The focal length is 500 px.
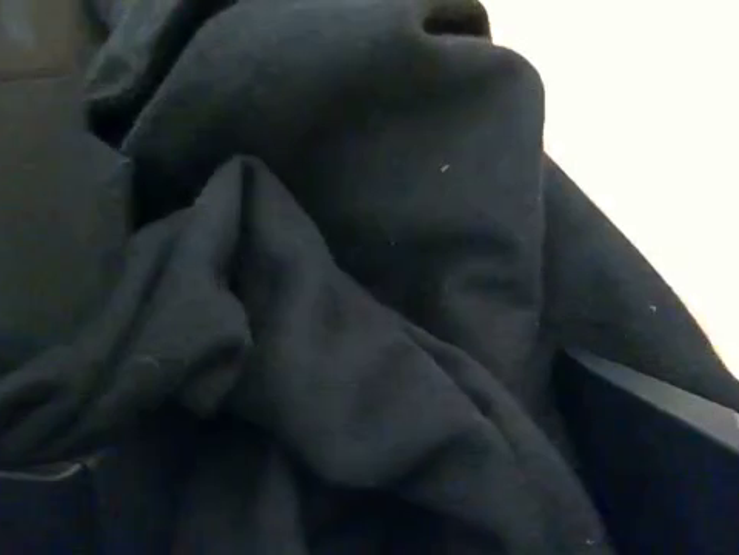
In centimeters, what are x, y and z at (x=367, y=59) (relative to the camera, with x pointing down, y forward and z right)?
(-3.6, 8.3, -0.1)

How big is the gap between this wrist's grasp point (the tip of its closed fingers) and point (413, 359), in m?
0.033

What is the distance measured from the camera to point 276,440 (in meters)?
0.077

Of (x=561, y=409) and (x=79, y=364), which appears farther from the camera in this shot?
(x=561, y=409)

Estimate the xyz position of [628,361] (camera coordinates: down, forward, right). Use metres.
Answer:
(0.016, 0.098, 0.050)

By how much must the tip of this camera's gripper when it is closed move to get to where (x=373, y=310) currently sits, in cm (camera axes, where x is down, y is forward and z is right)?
(-1.4, -2.7, -0.5)

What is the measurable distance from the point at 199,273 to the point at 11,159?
31 millimetres

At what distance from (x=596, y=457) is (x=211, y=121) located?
9.3cm

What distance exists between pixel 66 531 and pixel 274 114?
0.223ft

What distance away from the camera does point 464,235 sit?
0.300 ft

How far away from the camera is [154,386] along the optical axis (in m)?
0.069

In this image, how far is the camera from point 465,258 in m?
0.092

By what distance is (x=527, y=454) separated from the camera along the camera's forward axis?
0.249 feet

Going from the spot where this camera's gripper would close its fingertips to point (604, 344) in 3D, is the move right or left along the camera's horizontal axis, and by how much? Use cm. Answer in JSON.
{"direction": "right", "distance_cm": 4.1}

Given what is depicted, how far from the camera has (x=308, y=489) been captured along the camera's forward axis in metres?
0.076

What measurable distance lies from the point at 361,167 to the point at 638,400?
61mm

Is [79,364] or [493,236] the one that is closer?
[79,364]

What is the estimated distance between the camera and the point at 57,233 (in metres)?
0.072

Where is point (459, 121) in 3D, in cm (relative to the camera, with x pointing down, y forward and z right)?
(-2.8, 9.1, 1.6)

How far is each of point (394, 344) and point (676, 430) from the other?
43 mm

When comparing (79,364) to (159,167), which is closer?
(79,364)

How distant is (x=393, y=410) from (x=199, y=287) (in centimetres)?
3.4

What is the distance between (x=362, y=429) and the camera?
0.235ft

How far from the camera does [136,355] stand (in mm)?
69
